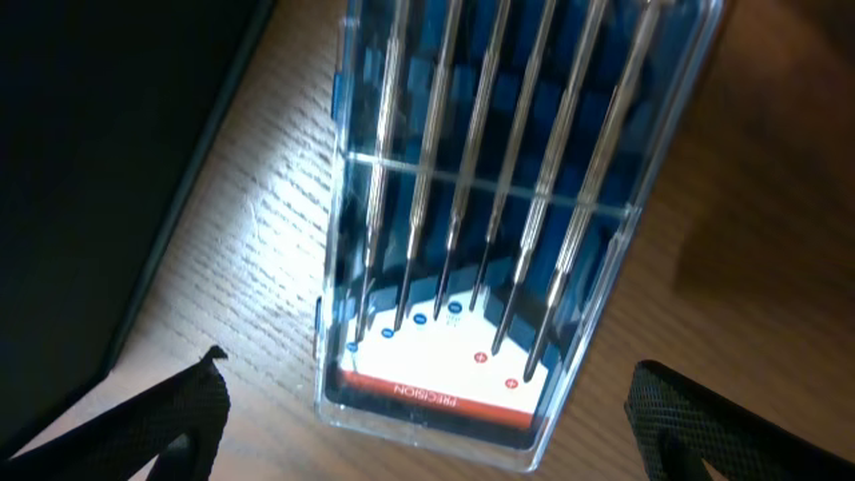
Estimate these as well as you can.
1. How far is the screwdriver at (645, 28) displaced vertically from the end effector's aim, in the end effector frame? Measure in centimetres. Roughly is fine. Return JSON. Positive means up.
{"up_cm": 7}
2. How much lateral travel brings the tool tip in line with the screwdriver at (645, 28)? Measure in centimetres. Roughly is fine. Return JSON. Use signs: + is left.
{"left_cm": -5}
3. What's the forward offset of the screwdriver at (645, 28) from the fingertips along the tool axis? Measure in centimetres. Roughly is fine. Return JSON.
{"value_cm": 3}
